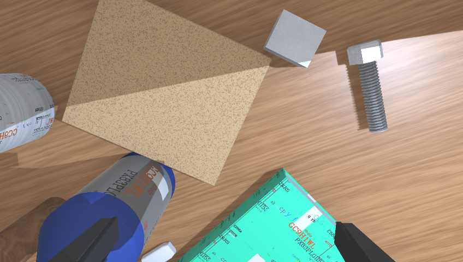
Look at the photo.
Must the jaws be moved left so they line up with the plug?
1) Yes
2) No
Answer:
1) Yes
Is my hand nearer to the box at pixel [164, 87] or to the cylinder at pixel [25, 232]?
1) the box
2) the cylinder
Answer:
1) the box
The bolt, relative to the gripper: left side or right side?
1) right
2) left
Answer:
1) right
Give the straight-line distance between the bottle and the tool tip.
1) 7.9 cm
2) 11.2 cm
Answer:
2) 11.2 cm
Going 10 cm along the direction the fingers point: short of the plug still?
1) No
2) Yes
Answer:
2) Yes
